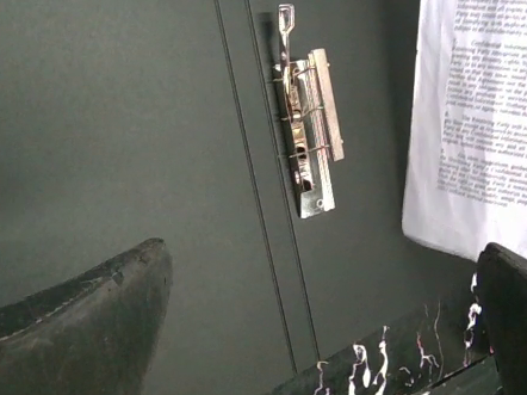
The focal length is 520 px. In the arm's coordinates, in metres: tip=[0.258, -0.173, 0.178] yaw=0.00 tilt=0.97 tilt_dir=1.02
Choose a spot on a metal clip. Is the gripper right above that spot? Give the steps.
Metal clip: pixel (309, 118)
Where the gripper would land: (141, 196)
Gap right in the picture ≈ 0.099 m
Gap up in the picture ≈ 0.043 m
Picture right, in the arm's axes = (cos(yaw), sin(yaw)) = (cos(0.00), sin(0.00)) = (1.000, 0.000)
Picture up, in the arm's axes = (-sin(yaw), cos(yaw)) = (0.000, 1.000)
Move = gap right × picture right + gap up × picture up = 0.099 × (1.000, 0.000) + 0.043 × (0.000, 1.000) = (0.099, 0.043) m
Target = tip + move = (0.258, -0.173) + (0.099, 0.043) = (0.357, -0.130) m
Distance to move = √(0.099² + 0.043²) = 0.108 m
Lined up (within 0.02 m)? 0.108 ≥ 0.02, so no
